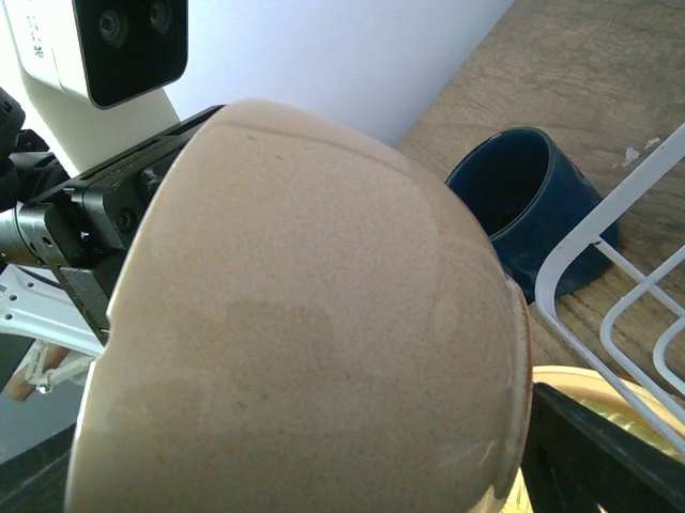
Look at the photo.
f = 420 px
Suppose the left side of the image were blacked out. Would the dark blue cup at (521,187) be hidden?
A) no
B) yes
A
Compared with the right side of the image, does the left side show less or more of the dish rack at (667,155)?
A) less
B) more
A
